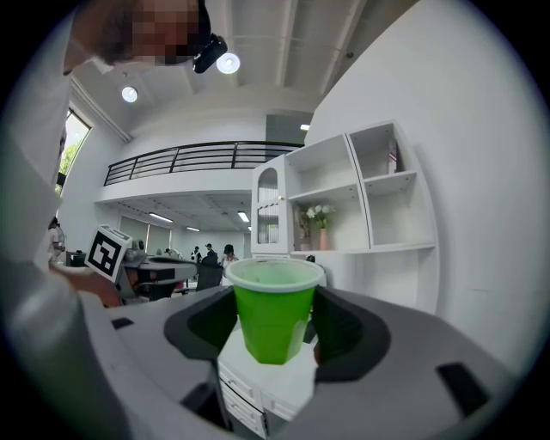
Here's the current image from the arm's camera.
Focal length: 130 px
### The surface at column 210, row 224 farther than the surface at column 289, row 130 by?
The surface at column 210, row 224 sits 7.2 feet further back.

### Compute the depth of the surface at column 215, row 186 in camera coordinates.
It's 7.6 feet away.

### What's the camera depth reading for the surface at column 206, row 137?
I'd say 9.3 feet.

